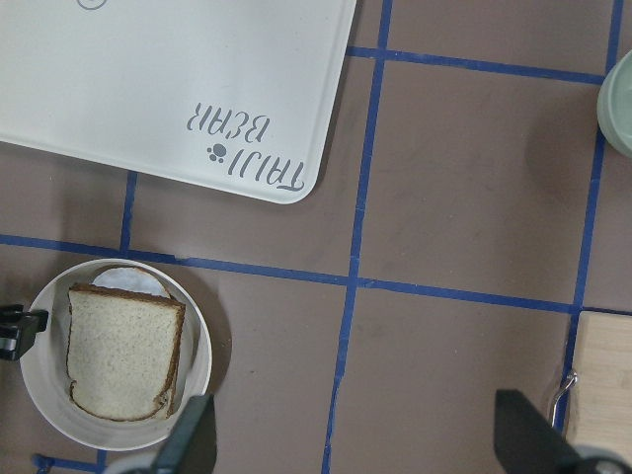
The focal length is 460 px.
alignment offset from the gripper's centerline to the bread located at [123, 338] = 20.2 centimeters left, then 7.3 centimeters down
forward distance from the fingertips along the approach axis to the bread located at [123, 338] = 28.1 centimeters
